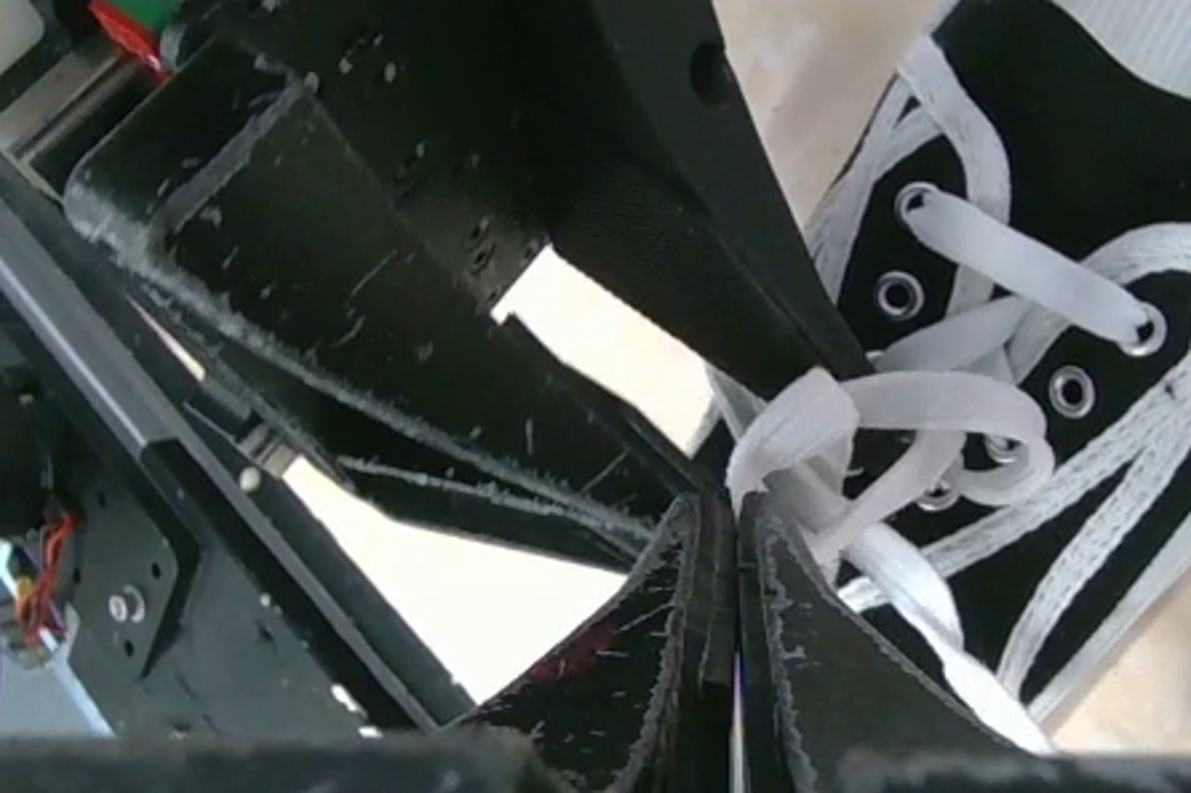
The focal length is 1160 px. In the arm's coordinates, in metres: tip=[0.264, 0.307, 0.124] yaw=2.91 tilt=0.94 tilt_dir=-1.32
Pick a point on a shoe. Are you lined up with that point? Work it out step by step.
Shoe: pixel (1128, 230)
Where the gripper would land if lowered vertically: (1024, 422)
Error right in the picture ~ 0.031 m
Error up in the picture ~ 0.038 m
Picture right, in the arm's axes = (cos(yaw), sin(yaw)) = (cos(2.91), sin(2.91)) = (-0.973, 0.230)
Picture up, in the arm's axes = (-sin(yaw), cos(yaw)) = (-0.230, -0.973)
Move = error right * picture right + error up * picture up = 0.031 * (-0.973, 0.230) + 0.038 * (-0.230, -0.973) = (-0.039, -0.030) m
Target = tip + move = (0.264, 0.307) + (-0.039, -0.030) = (0.225, 0.277) m
Length of the move = sqrt((-0.039)**2 + (-0.030)**2) = 0.049 m
Lined up (within 0.02 m)? 0.049 >= 0.02, so no
